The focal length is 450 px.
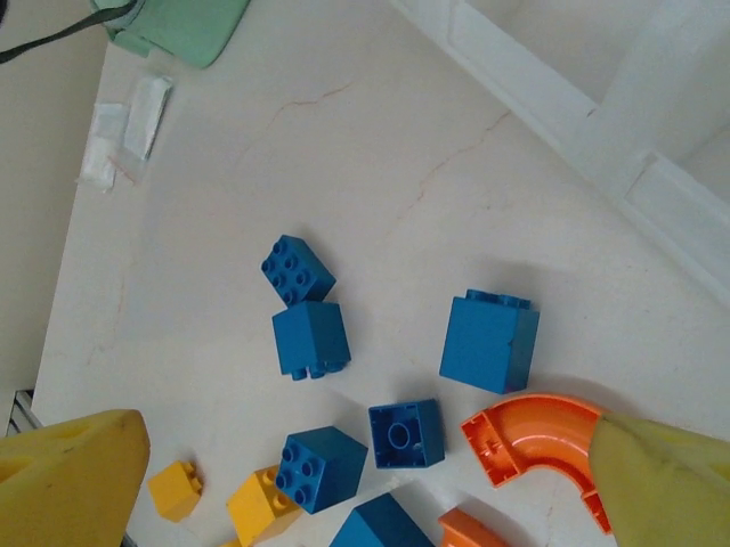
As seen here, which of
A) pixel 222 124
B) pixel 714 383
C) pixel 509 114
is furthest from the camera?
pixel 222 124

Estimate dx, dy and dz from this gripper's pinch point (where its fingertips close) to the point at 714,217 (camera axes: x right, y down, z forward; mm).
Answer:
(113, -52, 50)

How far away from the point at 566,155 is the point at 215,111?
33.7 cm

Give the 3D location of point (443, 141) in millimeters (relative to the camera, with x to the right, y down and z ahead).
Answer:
(47, -77, 262)

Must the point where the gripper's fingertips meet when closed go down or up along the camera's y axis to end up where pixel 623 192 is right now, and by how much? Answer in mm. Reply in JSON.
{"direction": "up", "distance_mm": 64}

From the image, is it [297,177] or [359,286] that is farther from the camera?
[297,177]

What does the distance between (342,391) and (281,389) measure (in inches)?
2.24

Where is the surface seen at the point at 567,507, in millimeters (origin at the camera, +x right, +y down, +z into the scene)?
(92, 105, 199)

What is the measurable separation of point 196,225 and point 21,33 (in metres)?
0.417

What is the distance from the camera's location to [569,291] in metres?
0.209

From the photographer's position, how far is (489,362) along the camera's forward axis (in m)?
0.197

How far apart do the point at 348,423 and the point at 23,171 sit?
0.597 meters

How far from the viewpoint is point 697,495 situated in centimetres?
6.5

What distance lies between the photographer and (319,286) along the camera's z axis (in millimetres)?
291

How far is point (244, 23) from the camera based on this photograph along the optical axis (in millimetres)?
405

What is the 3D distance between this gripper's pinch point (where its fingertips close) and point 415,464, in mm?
146

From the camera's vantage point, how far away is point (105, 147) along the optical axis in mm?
551

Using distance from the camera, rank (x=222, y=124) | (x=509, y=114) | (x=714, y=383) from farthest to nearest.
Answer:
(x=222, y=124) → (x=509, y=114) → (x=714, y=383)

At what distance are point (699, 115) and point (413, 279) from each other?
151 mm

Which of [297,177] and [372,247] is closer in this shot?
[372,247]

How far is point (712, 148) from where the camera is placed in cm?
18.0

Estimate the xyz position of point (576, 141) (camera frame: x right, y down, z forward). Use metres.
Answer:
(0.086, -0.053, 0.179)

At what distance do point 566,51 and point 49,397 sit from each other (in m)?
0.683

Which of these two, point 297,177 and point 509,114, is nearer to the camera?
point 509,114

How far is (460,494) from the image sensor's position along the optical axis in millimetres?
229

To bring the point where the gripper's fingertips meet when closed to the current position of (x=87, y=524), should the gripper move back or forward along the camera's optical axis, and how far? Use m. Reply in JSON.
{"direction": "back", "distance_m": 0.017}

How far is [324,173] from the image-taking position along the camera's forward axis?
31.8 centimetres
